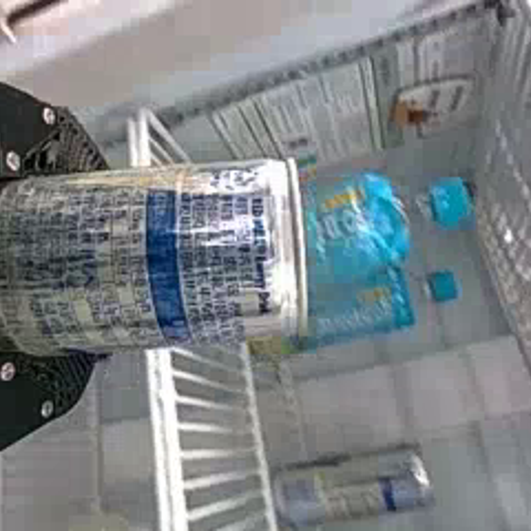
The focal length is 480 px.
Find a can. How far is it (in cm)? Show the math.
Pixel: (149, 257)
Endpoints: (74, 175), (87, 350)
Size in the image = sqrt((87 - 74)^2 + (350 - 175)^2) = 175 px
Actual size: about 4.9 cm
Depth = focal length * actual size / size in the image = 480 * 4.9 / 175 = 13.4 cm
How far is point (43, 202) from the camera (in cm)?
13.1
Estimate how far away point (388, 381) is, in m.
0.568
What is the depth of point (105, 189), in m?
0.133
